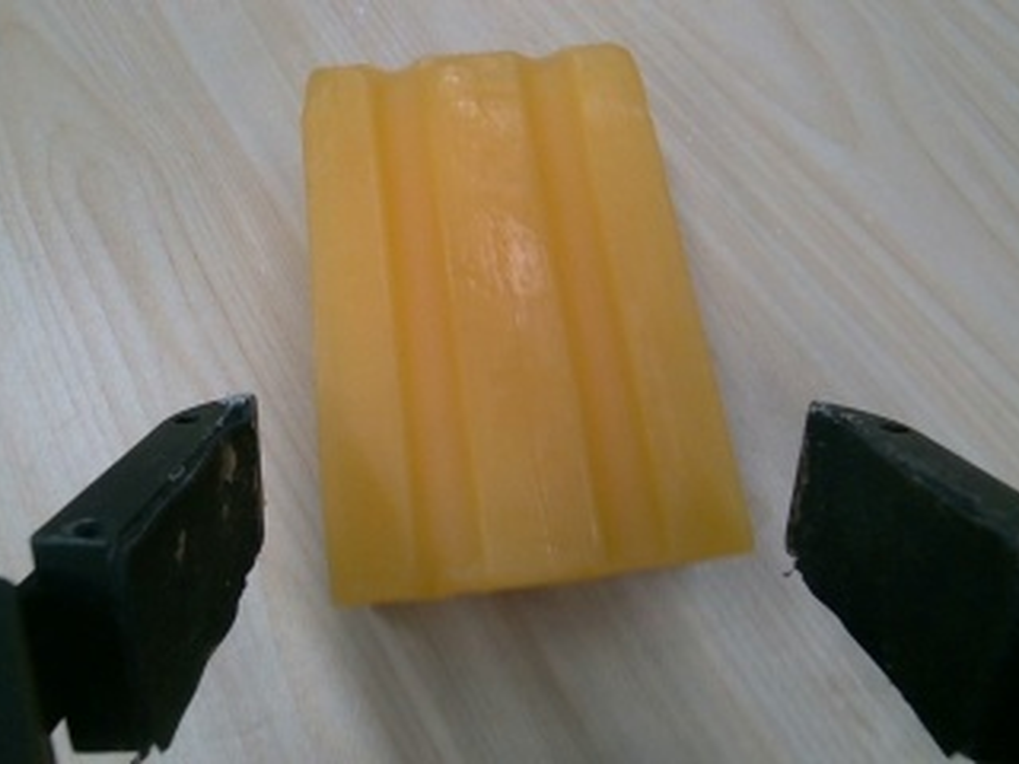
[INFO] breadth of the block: 2.8 inches
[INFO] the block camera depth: 5.0 inches
